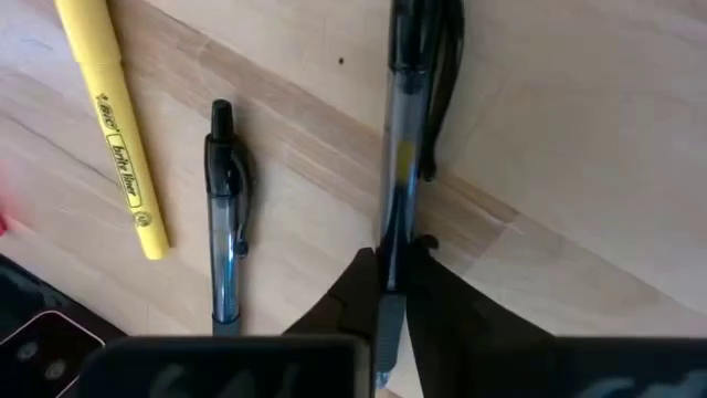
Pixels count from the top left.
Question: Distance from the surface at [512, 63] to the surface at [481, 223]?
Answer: 3.8 cm.

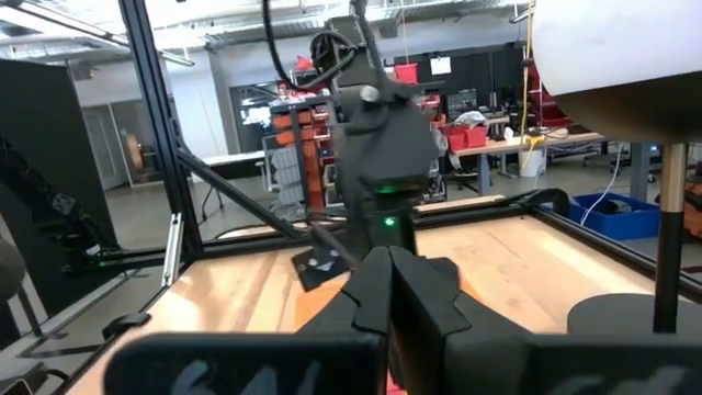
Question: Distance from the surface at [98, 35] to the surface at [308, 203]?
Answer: 363.6 cm.

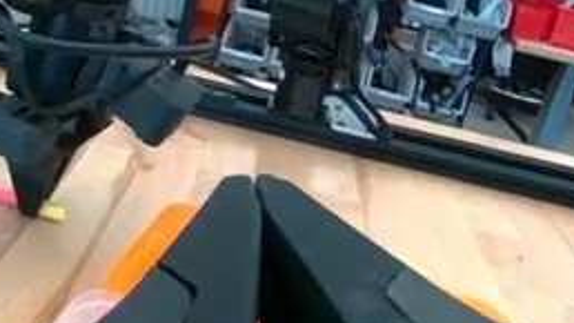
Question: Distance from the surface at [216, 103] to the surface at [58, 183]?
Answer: 27.9 cm.

